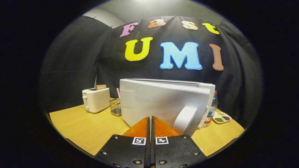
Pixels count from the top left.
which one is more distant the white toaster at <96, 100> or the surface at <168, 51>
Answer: the surface at <168, 51>
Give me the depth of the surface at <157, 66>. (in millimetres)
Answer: 613 millimetres
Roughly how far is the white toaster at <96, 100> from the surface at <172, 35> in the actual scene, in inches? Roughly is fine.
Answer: 35 inches
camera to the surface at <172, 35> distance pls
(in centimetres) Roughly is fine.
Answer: 55 centimetres
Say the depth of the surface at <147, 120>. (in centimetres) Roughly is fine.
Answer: 12 centimetres
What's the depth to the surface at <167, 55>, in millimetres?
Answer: 574 millimetres
